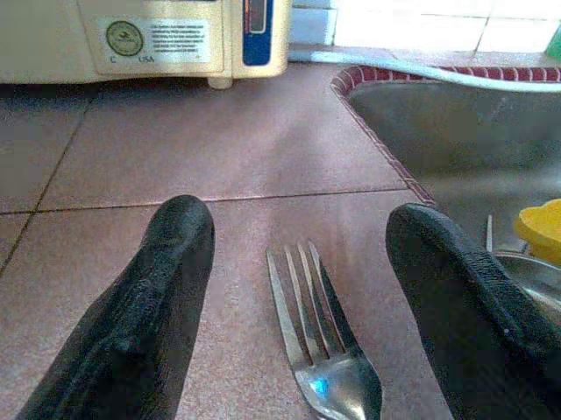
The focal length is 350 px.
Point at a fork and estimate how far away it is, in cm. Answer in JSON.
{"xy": [320, 359], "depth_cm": 11.6}
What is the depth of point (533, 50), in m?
0.462
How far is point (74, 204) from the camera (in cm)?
16.0
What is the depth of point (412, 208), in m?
0.100
